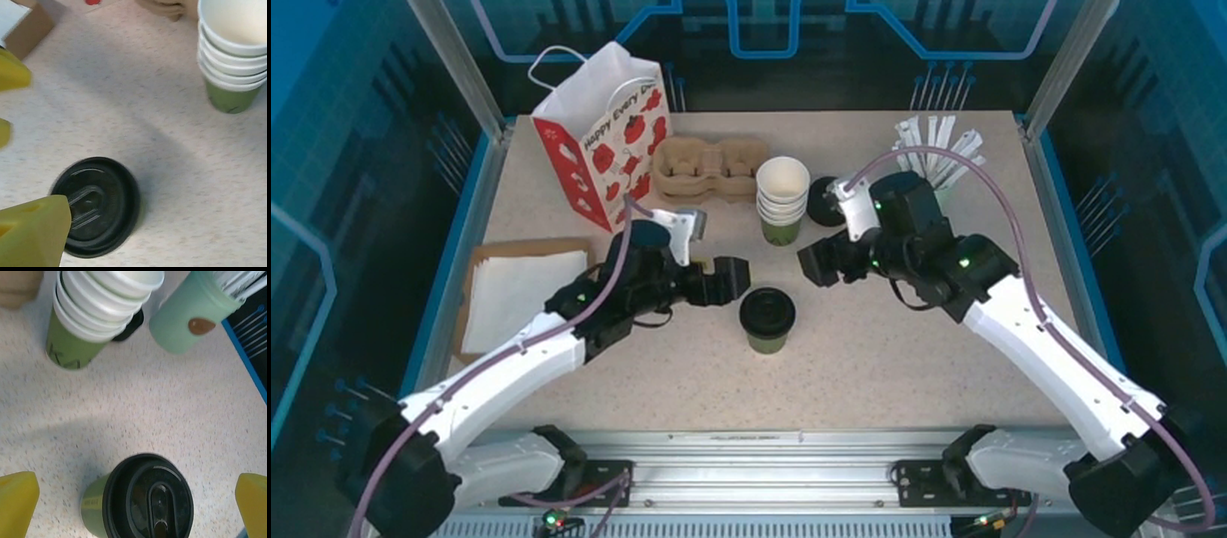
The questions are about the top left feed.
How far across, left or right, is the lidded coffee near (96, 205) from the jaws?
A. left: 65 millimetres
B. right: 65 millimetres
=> A. left: 65 millimetres
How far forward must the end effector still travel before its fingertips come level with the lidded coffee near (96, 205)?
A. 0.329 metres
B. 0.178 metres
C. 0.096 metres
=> C. 0.096 metres
